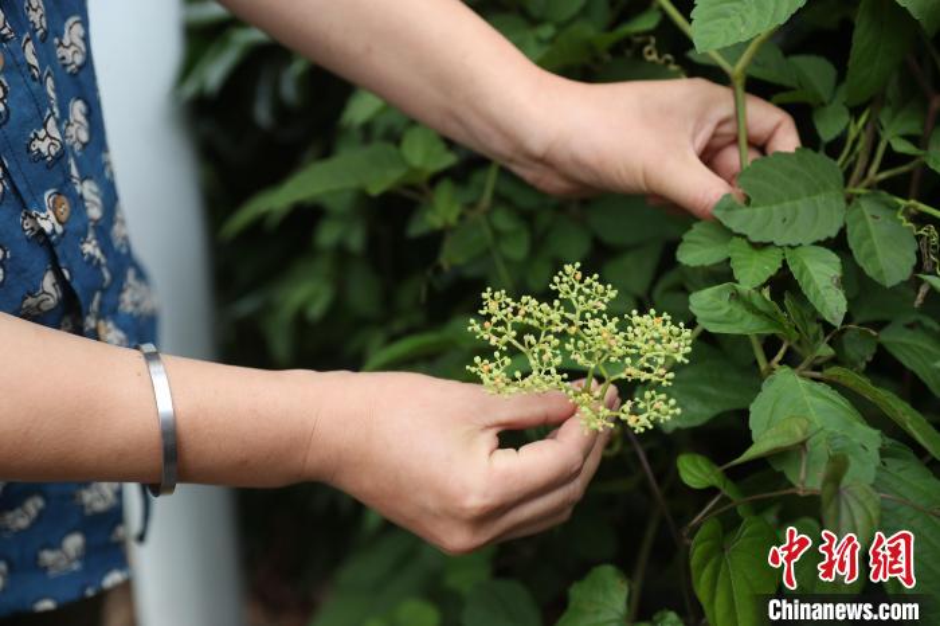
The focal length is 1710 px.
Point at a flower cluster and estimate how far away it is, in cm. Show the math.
Position in the image: (580, 347)
Opposite edges: (470, 320), (672, 374)
Apparent size = √((672 - 470)² + (374 - 320)²) = 209 px
Real size ≈ 8.2 cm
Depth = focal length · real size / apparent size = 1710 · 8.2 / 209 = 67.1 cm
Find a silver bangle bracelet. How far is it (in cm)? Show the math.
Position in the image: (164, 421)
Opposite edges: (152, 344), (169, 493)
Apparent size = √((169 - 152)² + (493 - 344)²) = 150 px
Real size ≈ 5.8 cm
Depth = focal length · real size / apparent size = 1710 · 5.8 / 150 = 66.1 cm
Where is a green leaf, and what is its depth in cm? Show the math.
Position in the image: (324, 182)
Opposite edges: (222, 229), (400, 155)
Apparent size = √((400 - 222)² + (229 - 155)²) = 193 px
Real size ≈ 10.3 cm
Depth = focal length · real size / apparent size = 1710 · 10.3 / 193 = 91.3 cm
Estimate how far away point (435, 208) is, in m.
0.915
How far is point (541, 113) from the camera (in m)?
0.787
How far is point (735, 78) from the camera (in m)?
0.747
